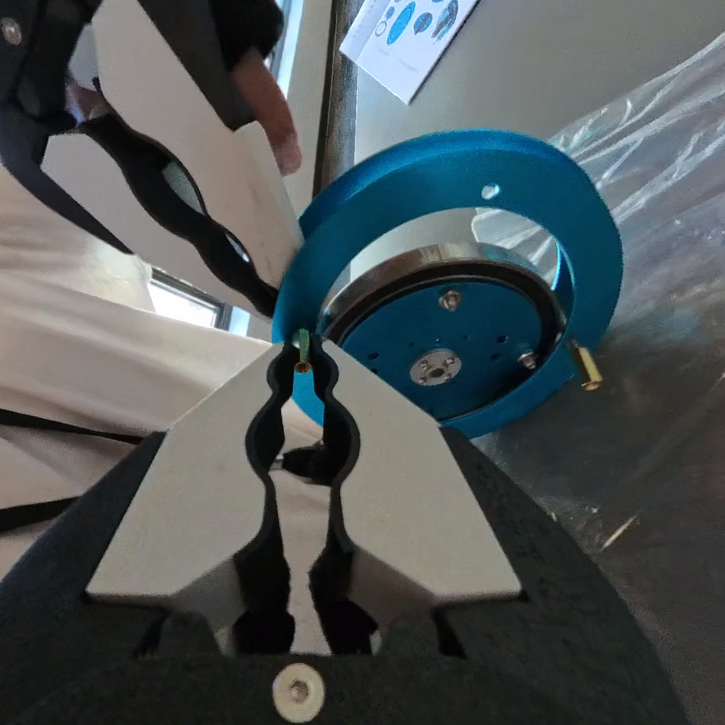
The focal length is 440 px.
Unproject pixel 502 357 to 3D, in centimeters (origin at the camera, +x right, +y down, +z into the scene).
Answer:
(5.1, -0.1, 17.4)

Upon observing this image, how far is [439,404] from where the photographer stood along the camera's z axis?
18.7 centimetres

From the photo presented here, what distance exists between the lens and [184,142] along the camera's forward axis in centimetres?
12.0

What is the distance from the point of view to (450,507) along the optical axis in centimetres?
7.8

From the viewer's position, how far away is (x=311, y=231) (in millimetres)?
134

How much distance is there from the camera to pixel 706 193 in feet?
0.59

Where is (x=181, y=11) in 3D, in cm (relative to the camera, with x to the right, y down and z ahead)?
(-4.4, -8.2, 10.4)

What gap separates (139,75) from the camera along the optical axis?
0.11 m

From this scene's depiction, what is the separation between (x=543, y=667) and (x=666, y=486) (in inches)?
4.68

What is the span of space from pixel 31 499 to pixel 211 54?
0.682 feet

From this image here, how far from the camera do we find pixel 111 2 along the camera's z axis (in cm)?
10.5

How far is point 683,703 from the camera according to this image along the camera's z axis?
0.414 feet

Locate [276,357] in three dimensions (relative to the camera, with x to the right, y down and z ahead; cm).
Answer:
(-2.4, -0.1, 11.9)

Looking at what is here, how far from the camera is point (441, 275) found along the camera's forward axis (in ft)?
0.48
